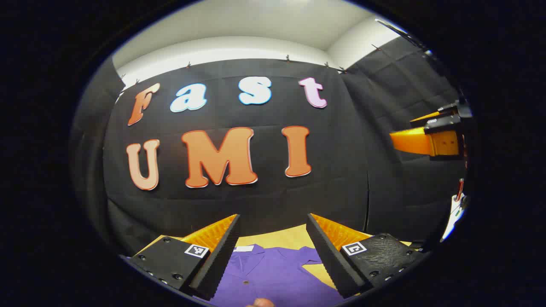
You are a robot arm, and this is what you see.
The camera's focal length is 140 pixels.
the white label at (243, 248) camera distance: 522 millimetres
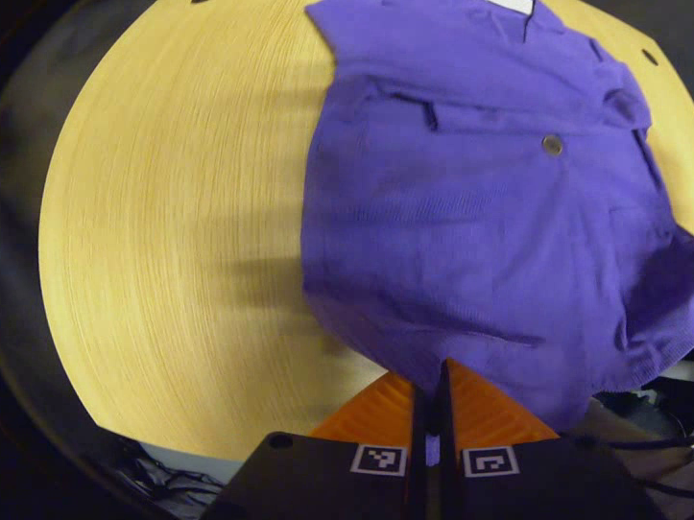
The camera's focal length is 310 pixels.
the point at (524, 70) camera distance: 237 millimetres
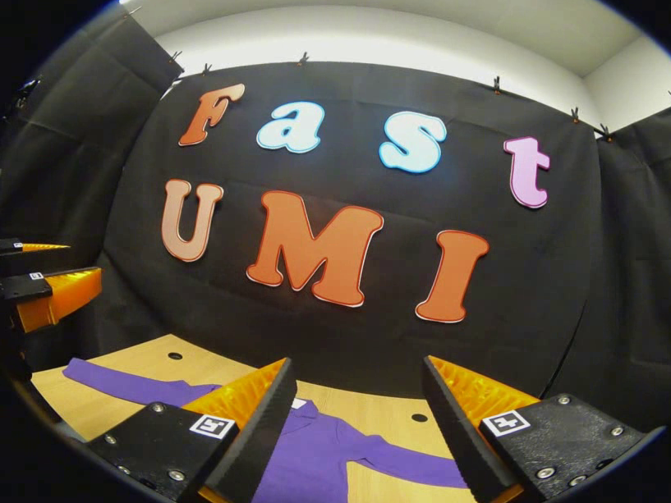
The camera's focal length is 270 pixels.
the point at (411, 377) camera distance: 779 millimetres
